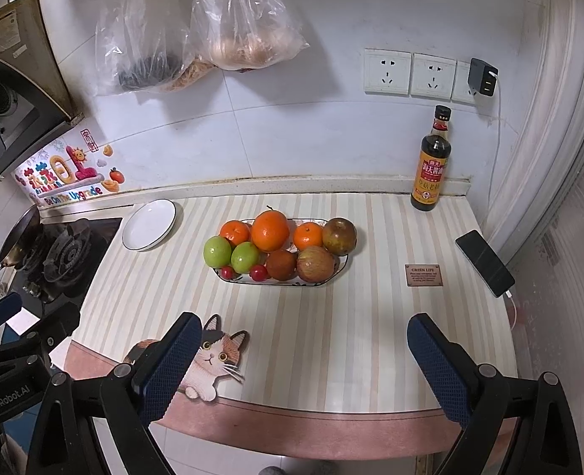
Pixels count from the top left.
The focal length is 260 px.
<question>Please determine how far apart the empty white plate at (148,224) and the small card at (424,275) are. (Unit: cm)</question>
<answer>68.5 cm</answer>
<question>I want to know how far the phone at (484,263) is from the camera. (Unit: cm)</question>
<answer>42.8 cm</answer>
<question>What is the depth value of the empty white plate at (148,224)? (Unit: cm)</question>
<answer>64.3 cm</answer>
<question>How far into the scene is the oval fruit dish at (238,278), counting from the camera? (Unit: cm)</question>
<answer>48.9 cm</answer>
<question>Guess how far the small card at (424,275) is from the lens. (Unit: cm)</question>
<answer>44.9 cm</answer>
<question>70 cm — is the soy sauce bottle at (431,166) closer than that to the camera?</question>
<answer>yes</answer>
